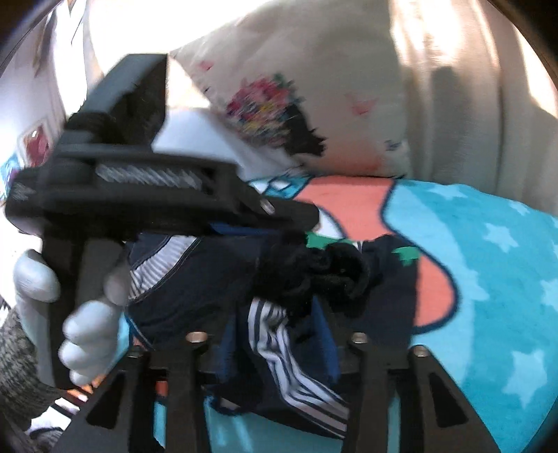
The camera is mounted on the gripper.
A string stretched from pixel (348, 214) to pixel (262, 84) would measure 20cm.
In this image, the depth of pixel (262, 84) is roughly 23cm.
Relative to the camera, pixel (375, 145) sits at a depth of 25cm.
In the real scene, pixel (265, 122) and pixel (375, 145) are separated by 16cm, point to point.
